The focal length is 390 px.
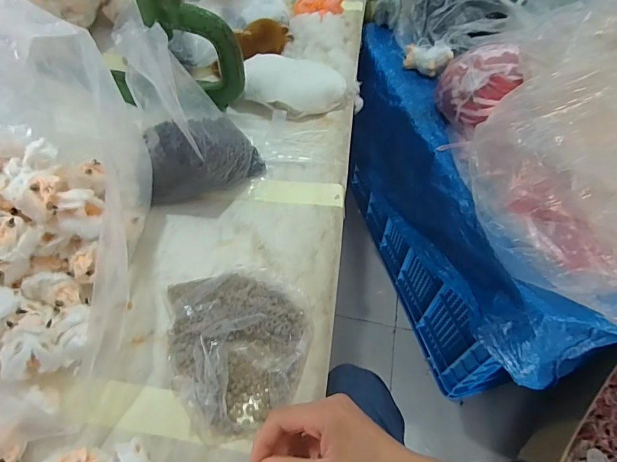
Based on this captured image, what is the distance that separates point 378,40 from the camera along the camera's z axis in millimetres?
1124

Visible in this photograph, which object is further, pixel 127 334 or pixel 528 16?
pixel 528 16

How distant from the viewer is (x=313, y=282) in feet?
1.61

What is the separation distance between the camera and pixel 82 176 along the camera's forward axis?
1.550 ft

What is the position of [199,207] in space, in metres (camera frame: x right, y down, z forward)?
(-0.158, -0.035, 0.570)

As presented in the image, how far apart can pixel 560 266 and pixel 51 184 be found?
0.76m

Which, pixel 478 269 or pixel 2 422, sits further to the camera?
pixel 478 269

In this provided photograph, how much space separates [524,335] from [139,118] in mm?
733

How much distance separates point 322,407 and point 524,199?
0.59 m

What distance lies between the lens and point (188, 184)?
541 millimetres

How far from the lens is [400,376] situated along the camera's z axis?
3.584 ft

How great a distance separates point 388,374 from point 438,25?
0.96m

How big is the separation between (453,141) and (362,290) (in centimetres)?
54.3

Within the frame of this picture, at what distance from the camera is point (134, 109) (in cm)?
53.8

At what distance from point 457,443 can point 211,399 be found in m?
0.87

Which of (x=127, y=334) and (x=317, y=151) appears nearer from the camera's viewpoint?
(x=127, y=334)

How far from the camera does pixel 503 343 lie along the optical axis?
0.75m

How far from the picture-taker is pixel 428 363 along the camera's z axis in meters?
1.10

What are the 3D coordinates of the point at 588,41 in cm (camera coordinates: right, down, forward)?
(47.9, -32.4, 67.0)

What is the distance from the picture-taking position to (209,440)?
1.261 ft

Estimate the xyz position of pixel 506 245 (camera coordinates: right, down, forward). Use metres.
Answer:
(0.355, 0.027, 0.703)

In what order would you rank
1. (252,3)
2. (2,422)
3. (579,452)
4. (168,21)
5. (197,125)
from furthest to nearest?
(579,452), (252,3), (168,21), (197,125), (2,422)

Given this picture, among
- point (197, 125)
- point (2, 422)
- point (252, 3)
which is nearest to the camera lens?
point (2, 422)
